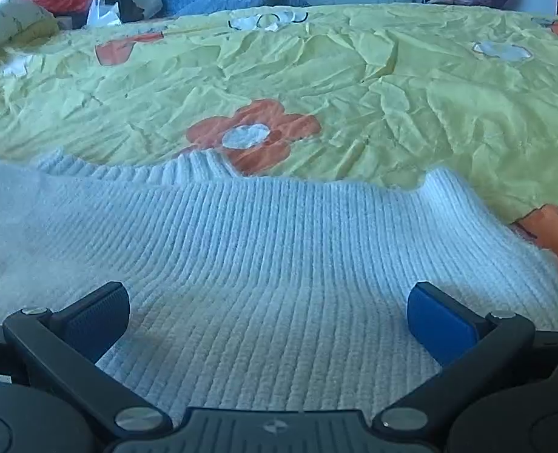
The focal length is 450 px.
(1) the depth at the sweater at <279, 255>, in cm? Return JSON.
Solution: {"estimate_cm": 15.6}
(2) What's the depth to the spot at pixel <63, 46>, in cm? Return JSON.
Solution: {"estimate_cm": 59.4}
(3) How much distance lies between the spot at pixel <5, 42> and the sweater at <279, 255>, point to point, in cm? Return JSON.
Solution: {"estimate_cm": 68.2}
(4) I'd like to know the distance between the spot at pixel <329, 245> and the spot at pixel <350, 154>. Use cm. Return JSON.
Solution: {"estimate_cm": 11.3}
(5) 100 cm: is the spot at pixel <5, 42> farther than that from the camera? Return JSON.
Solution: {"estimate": false}
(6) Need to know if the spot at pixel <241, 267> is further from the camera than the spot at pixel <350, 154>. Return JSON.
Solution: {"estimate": false}
